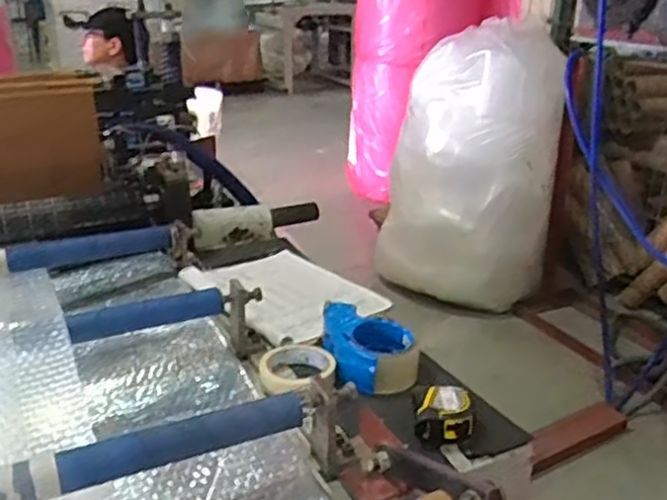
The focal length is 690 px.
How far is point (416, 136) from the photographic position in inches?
105.28

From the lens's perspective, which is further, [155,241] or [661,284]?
[661,284]

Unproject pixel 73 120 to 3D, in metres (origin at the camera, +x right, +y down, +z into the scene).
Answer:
(-0.570, -0.285, 1.514)

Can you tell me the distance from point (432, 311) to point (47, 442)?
2264mm

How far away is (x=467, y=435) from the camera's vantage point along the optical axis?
75.7cm

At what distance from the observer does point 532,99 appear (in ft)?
7.880

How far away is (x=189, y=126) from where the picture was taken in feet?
4.396

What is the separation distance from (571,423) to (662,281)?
2.790 feet

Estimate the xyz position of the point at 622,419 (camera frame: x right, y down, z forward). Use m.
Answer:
(0.839, 0.493, 2.020)

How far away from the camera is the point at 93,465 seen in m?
0.592

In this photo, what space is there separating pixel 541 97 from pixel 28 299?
6.437 feet

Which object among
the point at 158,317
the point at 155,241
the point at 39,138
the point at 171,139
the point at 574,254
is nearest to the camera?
the point at 158,317

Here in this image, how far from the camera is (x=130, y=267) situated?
1.172 m

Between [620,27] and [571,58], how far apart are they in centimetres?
26.3

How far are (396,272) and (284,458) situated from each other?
2152mm

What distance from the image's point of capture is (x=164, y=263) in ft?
3.781

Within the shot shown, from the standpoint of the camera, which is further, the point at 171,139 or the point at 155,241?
the point at 171,139

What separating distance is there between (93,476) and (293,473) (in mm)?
200

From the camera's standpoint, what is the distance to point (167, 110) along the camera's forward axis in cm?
129.1

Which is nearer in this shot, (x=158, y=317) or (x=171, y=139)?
(x=158, y=317)

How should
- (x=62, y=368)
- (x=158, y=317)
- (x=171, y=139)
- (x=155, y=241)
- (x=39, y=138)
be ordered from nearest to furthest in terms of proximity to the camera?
1. (x=62, y=368)
2. (x=158, y=317)
3. (x=155, y=241)
4. (x=171, y=139)
5. (x=39, y=138)

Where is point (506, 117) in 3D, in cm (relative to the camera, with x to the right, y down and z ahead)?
(60.9, -46.8, 245.9)

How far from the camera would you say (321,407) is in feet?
2.254
